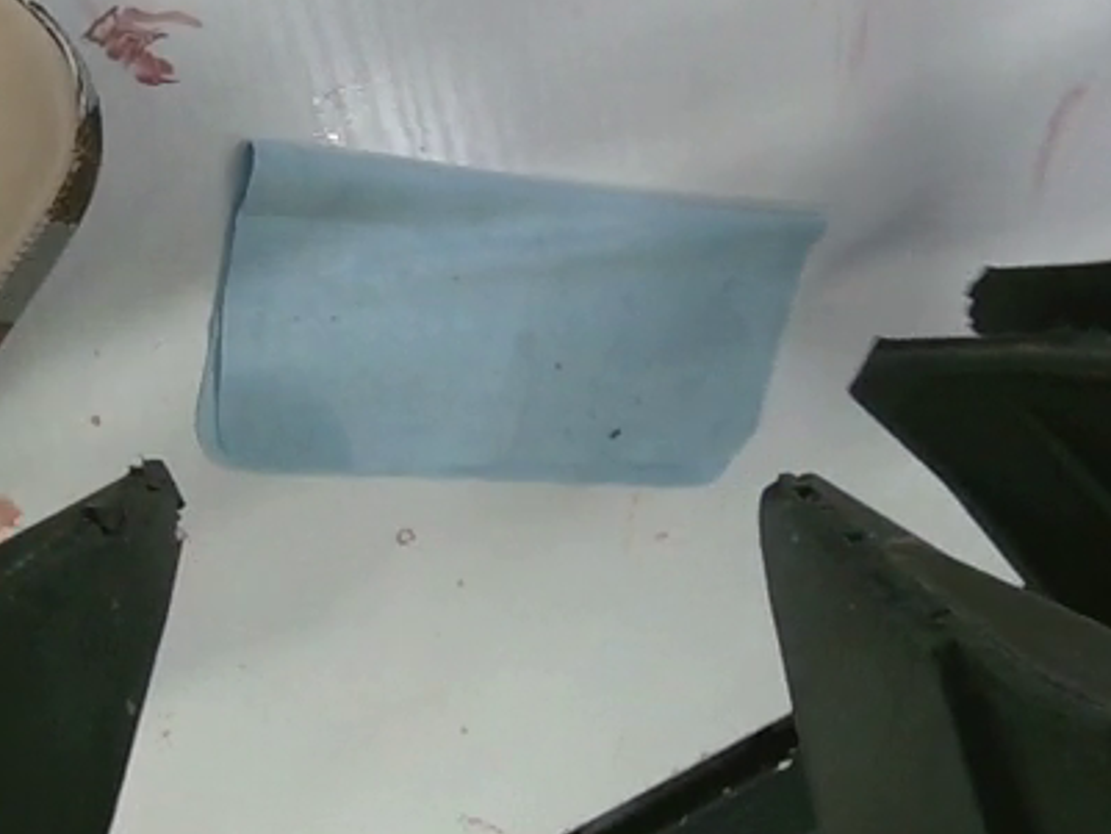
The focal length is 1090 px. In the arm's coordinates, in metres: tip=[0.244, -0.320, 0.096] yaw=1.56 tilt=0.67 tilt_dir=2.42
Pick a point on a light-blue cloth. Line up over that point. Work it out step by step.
Light-blue cloth: at (422, 320)
Going straight down, the gripper lands at: (307, 327)
Offset right in the image ≈ 0.024 m
Offset up in the image ≈ -0.003 m
Image right, in the arm's axes = (cos(yaw), sin(yaw)) = (cos(1.56), sin(1.56)) = (0.011, 1.000)
Image up, in the arm's axes = (-sin(yaw), cos(yaw)) = (-1.000, 0.011)
Move = offset right × image right + offset up × image up = 0.024 × (0.011, 1.000) + (-0.003) × (-1.000, 0.011) = (0.003, 0.024) m
New position = tip + move = (0.244, -0.320) + (0.003, 0.024) = (0.247, -0.296) m
Length of the move = √(0.003² + 0.024²) = 0.024 m
Lined up already (within 0.02 m)? 0.024 ≥ 0.02, so no
